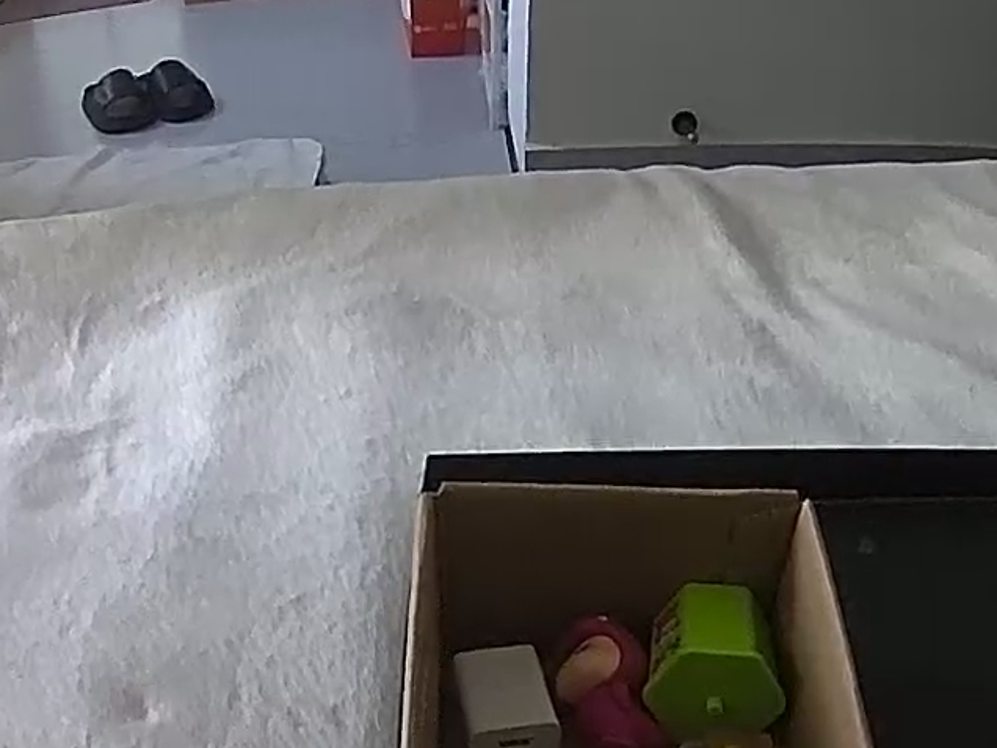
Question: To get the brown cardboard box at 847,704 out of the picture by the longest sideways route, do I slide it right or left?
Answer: Left

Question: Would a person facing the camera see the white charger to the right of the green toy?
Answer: Yes

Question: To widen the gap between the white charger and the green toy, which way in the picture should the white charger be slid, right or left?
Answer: Left

